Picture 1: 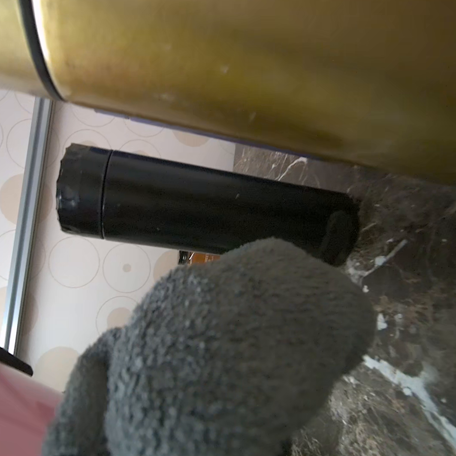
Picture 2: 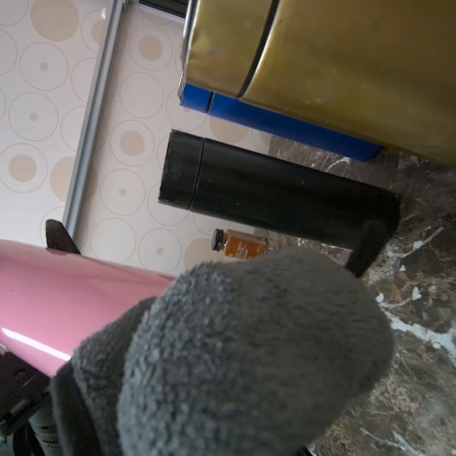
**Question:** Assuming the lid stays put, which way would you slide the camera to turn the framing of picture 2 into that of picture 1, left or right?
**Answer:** Right.

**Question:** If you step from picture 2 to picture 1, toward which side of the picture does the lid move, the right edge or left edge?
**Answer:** Left edge.

